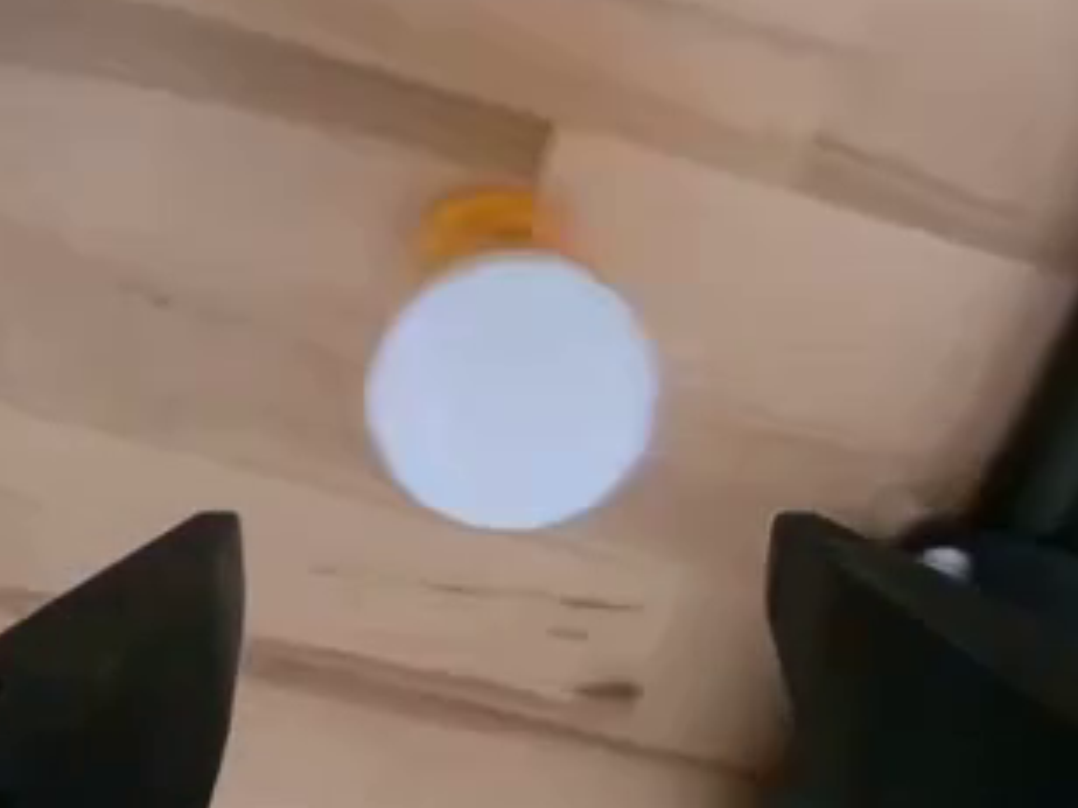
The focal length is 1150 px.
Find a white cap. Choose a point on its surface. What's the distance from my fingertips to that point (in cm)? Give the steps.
Where the fingertips would meet: pixel (521, 554), depth ~ 10.9 cm
White cap: pixel (509, 383), depth ~ 17.8 cm
Ahead = object depth - fingertip depth = 17.8 - 10.9 = 6.9 cm
Right of the fingertips ~ 0.5 cm
Down from the fingertips ~ -1.5 cm
Distance = sqrt(ahead**2 + right**2 + down**2) = sqrt(6.9**2 + 0.5**2 + (-1.5)**2) = 7.1 cm
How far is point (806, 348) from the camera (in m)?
0.246
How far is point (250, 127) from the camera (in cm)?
22.9
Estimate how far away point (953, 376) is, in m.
0.247
